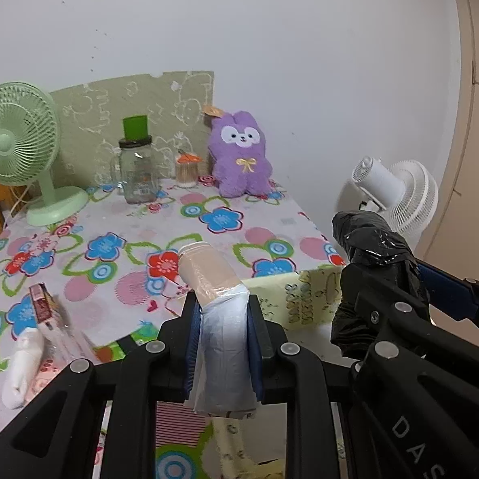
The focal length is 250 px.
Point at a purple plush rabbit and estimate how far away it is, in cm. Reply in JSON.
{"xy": [241, 156], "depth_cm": 52.2}
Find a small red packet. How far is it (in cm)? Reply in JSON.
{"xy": [40, 303], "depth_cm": 22.4}
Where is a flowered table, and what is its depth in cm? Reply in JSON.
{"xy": [120, 253], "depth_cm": 38.1}
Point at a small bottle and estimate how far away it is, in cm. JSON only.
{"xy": [187, 168], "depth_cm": 55.9}
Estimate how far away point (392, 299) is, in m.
0.08
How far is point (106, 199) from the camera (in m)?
0.55
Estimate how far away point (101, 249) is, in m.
0.39
